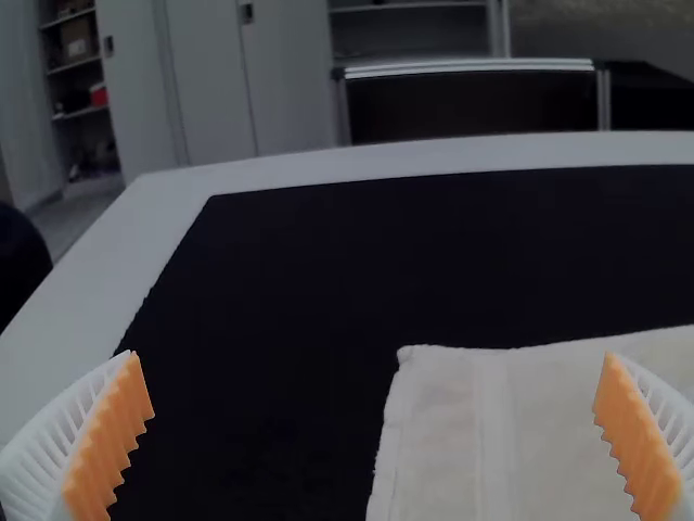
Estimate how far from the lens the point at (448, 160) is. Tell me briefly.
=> The point at (448, 160) is at a depth of 0.973 m.
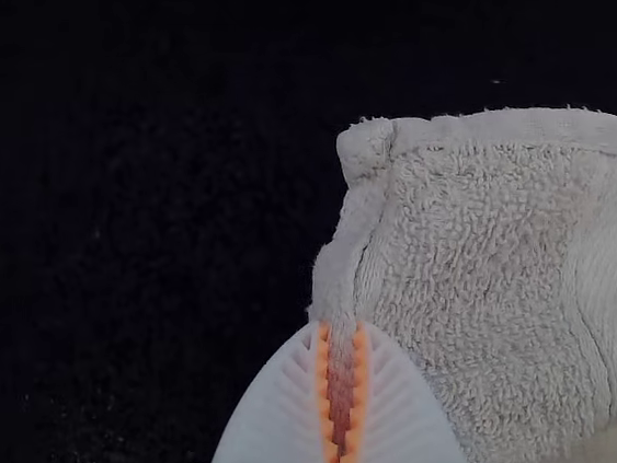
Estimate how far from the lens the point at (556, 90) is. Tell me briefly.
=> The point at (556, 90) is at a depth of 0.245 m.
